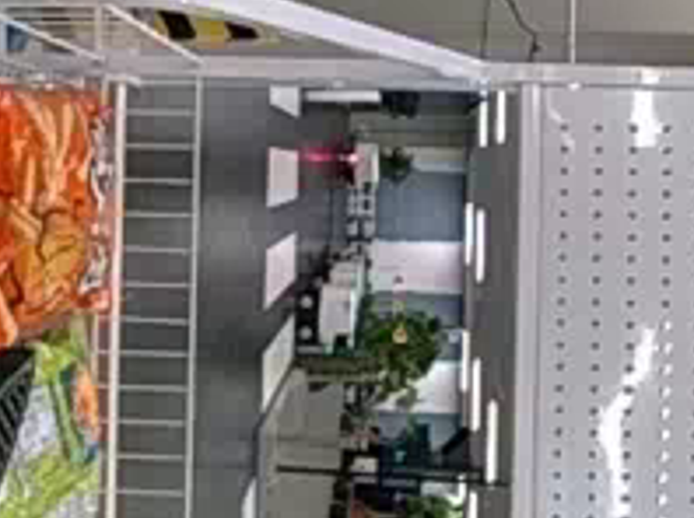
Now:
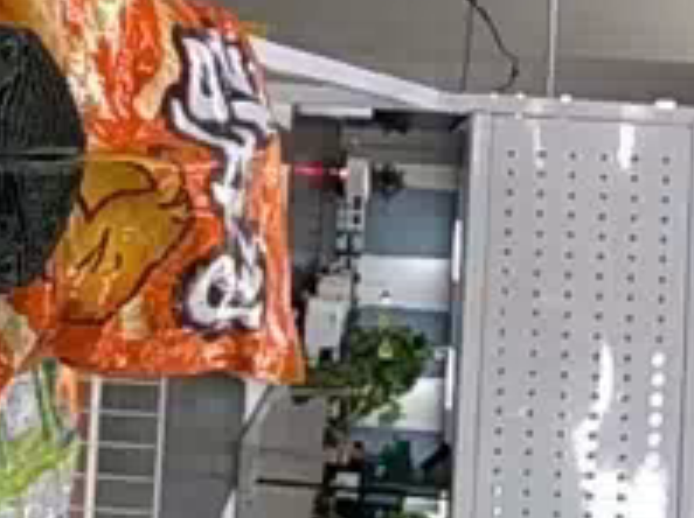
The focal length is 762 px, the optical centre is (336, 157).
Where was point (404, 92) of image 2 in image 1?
[447, 62]
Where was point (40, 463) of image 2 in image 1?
[60, 486]
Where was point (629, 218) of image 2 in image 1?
out of view
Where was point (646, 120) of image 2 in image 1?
out of view
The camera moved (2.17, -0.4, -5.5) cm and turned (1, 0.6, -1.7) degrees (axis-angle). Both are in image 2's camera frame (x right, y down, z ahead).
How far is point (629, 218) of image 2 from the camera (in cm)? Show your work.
Match in image 1: out of view, so can't triangulate
Depth by eye ~ 61.4 cm
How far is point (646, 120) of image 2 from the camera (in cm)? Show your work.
Match in image 1: out of view, so can't triangulate
Depth by eye ~ 61.8 cm
